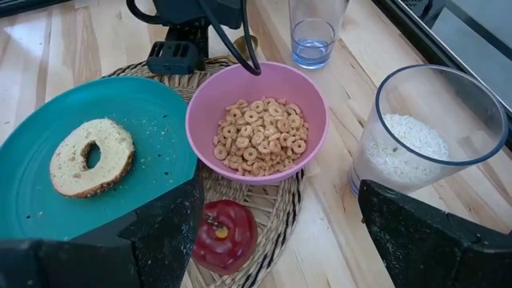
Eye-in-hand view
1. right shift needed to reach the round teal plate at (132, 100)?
no
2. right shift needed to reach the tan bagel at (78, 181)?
no
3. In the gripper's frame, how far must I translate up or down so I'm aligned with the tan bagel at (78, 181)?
down 9.1 centimeters
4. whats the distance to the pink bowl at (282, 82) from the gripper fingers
approximately 25.3 centimeters
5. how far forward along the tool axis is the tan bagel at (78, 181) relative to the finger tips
approximately 17.4 centimeters
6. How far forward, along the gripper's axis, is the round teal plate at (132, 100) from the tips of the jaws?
approximately 27.4 centimeters
